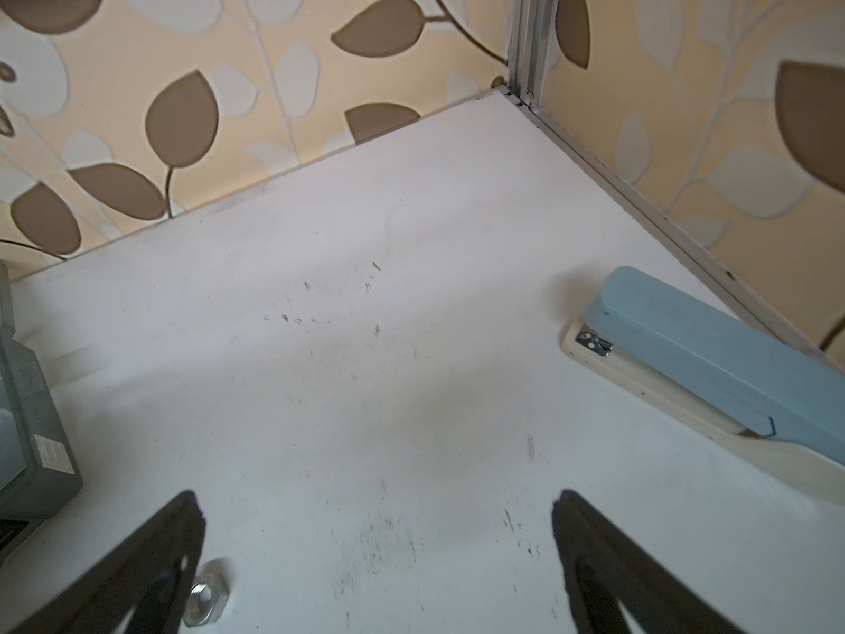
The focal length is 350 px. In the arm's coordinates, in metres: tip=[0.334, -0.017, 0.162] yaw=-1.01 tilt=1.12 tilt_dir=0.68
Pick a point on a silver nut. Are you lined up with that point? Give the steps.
Silver nut: pixel (208, 593)
Spot straight below the gripper: (432, 560)
Gap right in the image ~ -0.144 m
Gap up in the image ~ -0.016 m
Image right, in the arm's axes = (cos(yaw), sin(yaw)) = (cos(-1.01), sin(-1.01)) = (0.532, -0.847)
Image up, in the arm's axes = (-sin(yaw), cos(yaw)) = (0.847, 0.532)
Move = gap right * image right + gap up * image up = -0.144 * (0.532, -0.847) + (-0.016) * (0.847, 0.532) = (-0.090, 0.113) m
Goal = tip + move = (0.334, -0.017) + (-0.090, 0.113) = (0.244, 0.096) m
Distance to move = sqrt((-0.090)**2 + 0.113**2) = 0.144 m
Lined up (within 0.02 m)? 0.144 >= 0.02, so no
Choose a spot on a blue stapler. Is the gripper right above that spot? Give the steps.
Blue stapler: pixel (740, 386)
Spot straight below the gripper: (432, 560)
Gap right in the image ~ 0.169 m
Gap up in the image ~ 0.066 m
Image right, in the arm's axes = (cos(yaw), sin(yaw)) = (cos(-1.01), sin(-1.01)) = (0.532, -0.847)
Image up, in the arm's axes = (-sin(yaw), cos(yaw)) = (0.847, 0.532)
Move = gap right * image right + gap up * image up = 0.169 * (0.532, -0.847) + 0.066 * (0.847, 0.532) = (0.146, -0.108) m
Goal = tip + move = (0.334, -0.017) + (0.146, -0.108) = (0.480, -0.125) m
Distance to move = sqrt(0.146**2 + (-0.108)**2) = 0.182 m
Lined up (within 0.02 m)? 0.182 >= 0.02, so no
